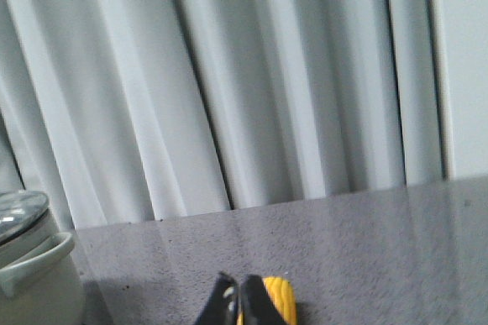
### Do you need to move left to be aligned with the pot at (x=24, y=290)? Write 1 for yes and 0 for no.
1

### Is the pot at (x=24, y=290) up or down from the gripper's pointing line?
Down

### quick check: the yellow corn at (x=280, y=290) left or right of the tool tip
Right

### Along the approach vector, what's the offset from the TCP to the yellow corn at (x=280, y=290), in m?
0.211 m

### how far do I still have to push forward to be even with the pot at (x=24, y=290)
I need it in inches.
7.6 in

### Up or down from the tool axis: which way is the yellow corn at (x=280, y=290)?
Down

